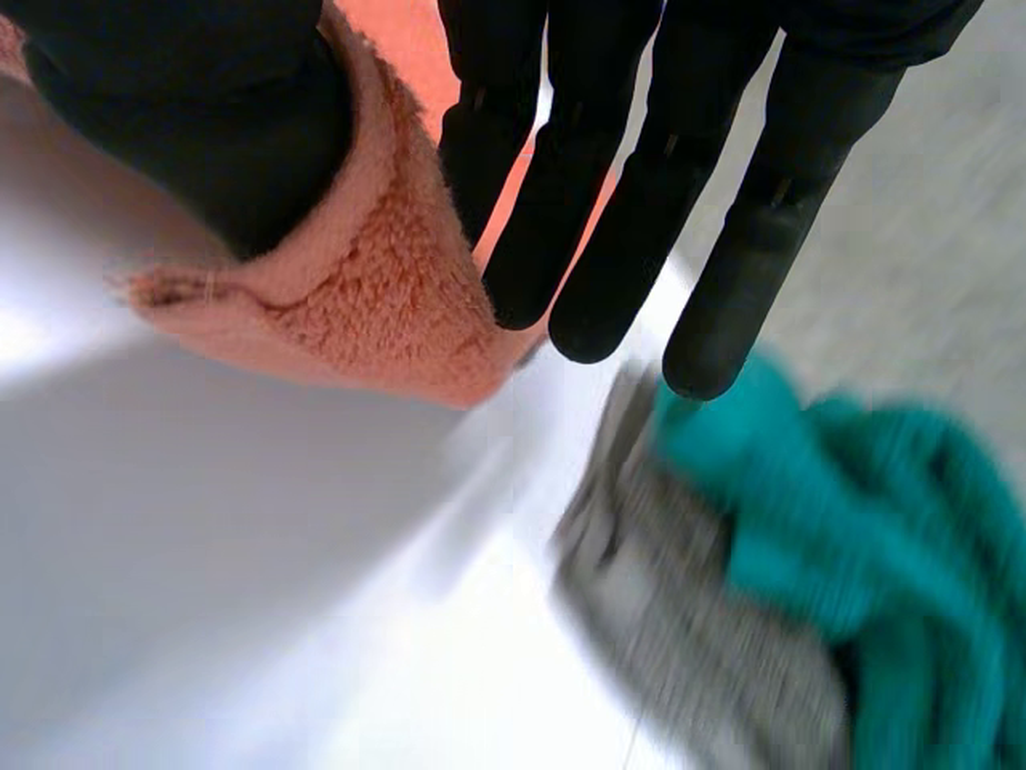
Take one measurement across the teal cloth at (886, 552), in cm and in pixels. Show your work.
True size ≈ 7.4 cm
Edge pixels: (783, 610), (1007, 486)
Apparent size = √((1007 - 783)² + (610 - 486)²) = 256 px
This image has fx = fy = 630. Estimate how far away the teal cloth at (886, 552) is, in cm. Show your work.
Depth = focal length · true size / apparent size = 630 · 7.4 / 256 = 18.2 cm
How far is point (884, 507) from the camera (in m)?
0.19
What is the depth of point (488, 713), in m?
0.18
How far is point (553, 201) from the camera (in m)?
0.13
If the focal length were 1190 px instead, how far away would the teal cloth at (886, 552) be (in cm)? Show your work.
Depth = focal length · true size / apparent size = 1190 · 7.4 / 256 = 34.4 cm
